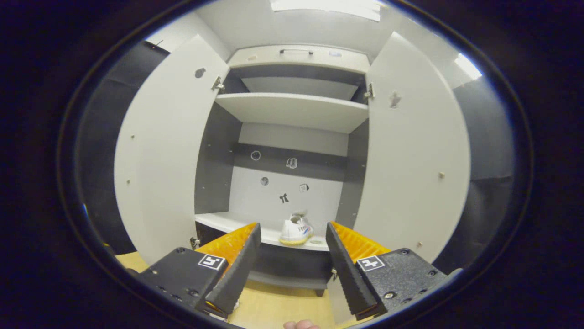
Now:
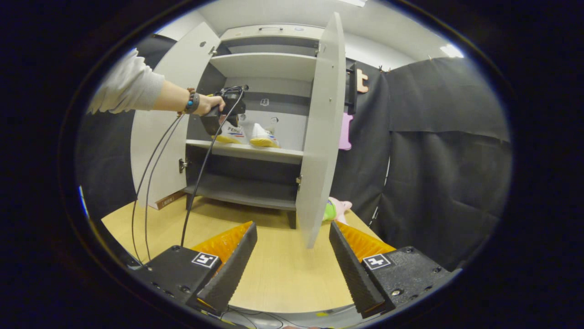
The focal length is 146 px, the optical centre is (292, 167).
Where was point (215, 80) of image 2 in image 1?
[226, 125]
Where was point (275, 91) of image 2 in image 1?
[305, 147]
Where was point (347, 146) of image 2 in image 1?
hidden
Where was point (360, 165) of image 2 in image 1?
hidden
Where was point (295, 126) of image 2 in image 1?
[329, 195]
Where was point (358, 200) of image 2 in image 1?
hidden
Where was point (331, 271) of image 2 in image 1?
out of view
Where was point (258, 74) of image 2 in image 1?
[283, 122]
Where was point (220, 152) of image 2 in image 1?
hidden
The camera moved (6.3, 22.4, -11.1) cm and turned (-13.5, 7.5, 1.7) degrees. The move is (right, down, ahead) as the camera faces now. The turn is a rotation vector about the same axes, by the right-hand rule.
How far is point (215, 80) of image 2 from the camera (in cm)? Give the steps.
Same point in image 1: (226, 125)
Lens distortion: too large to triangulate
Depth ~ 53.6 cm
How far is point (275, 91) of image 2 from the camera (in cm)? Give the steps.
Same point in image 1: (305, 147)
Lens distortion: too large to triangulate
Depth ~ 67.6 cm
